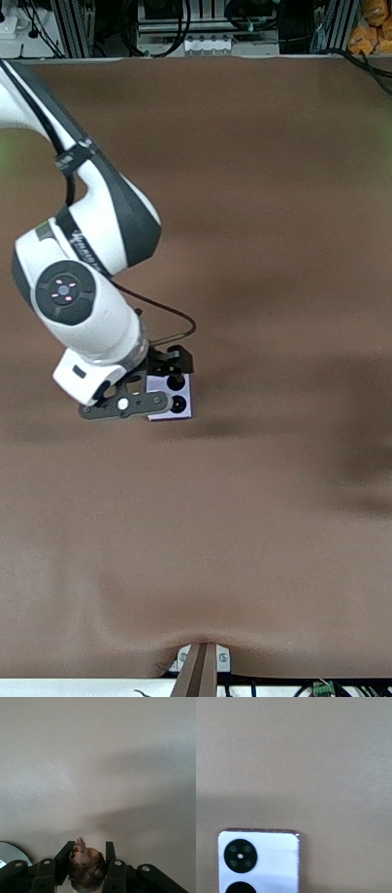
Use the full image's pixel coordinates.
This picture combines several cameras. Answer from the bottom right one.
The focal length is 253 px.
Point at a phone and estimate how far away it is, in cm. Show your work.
Location: (260, 877)
Opposite edges: (218, 874), (299, 877)
Span in pixels = sqrt((299 - 218)^2 + (877 - 874)^2) = 81 px
Real span ≈ 7.4 cm
Distance from the camera = focal length * real span / span in pixels = 253 * 7.4 / 81 = 23.1 cm
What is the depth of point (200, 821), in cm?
24.9
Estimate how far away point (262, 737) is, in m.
0.228
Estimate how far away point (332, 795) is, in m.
0.224
